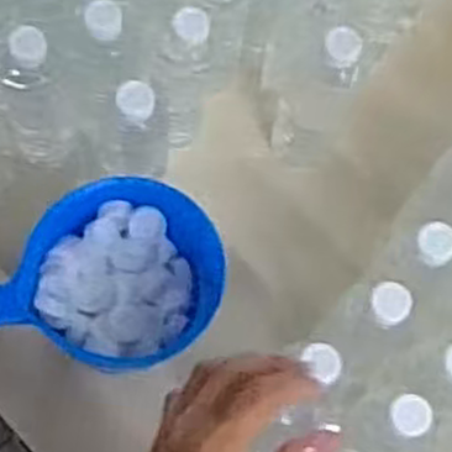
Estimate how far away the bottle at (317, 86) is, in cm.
76.3
